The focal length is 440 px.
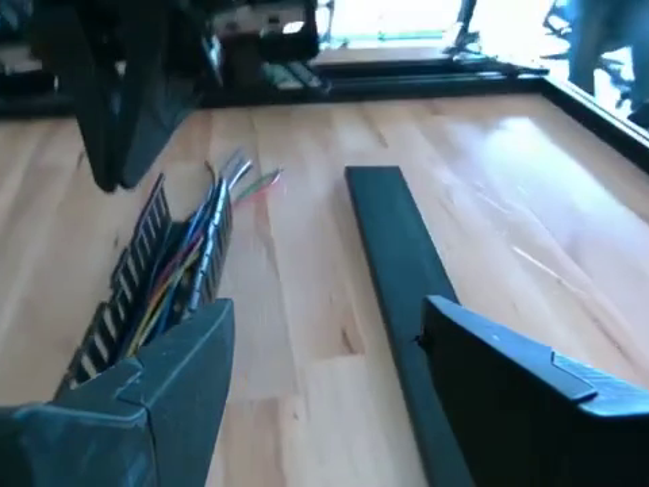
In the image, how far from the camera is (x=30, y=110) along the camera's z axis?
0.45 m

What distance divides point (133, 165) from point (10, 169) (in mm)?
294

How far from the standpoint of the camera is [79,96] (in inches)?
7.06

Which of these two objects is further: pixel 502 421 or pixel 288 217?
pixel 288 217

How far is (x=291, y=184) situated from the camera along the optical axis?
15.44 inches

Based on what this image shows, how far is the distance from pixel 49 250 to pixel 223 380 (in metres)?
0.29

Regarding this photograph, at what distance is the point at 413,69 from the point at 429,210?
0.27 meters

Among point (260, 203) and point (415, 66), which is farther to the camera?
point (415, 66)

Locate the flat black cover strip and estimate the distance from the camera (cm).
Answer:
[388, 236], 34.4 cm

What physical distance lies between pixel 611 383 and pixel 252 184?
34.6 cm

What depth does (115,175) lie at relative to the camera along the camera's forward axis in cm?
17.6

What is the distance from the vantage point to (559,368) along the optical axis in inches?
2.82

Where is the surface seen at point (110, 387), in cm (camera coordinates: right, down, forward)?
(-3.0, 2.0, 5.8)

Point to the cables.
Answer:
(180,264)

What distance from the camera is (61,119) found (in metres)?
0.46

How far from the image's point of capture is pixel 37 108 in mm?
450

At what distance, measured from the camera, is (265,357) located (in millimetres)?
257

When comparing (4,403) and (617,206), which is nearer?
(4,403)

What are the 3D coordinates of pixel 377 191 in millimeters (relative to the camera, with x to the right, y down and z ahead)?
(46, -46, 389)
